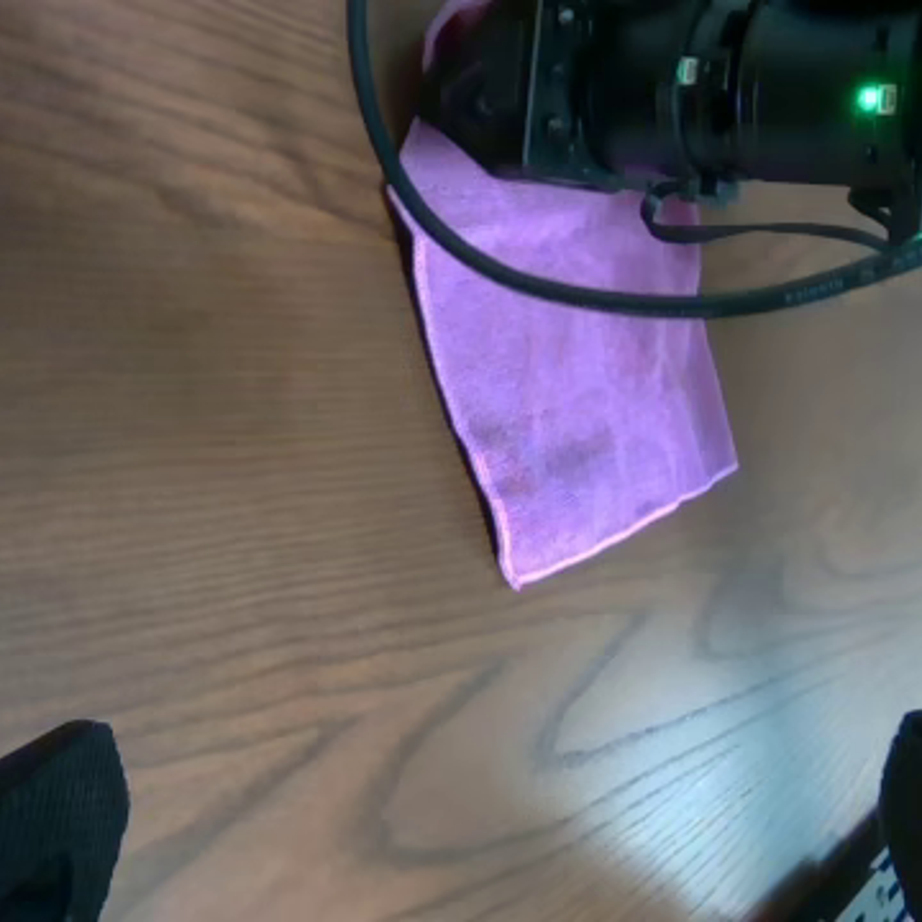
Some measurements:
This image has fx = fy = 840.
gripper to the purple cloth @ (580, 388): go left or go right? right
Compute the depth of the purple cloth @ (580, 388) in camera coordinates. (in centimeters) 42.5 cm
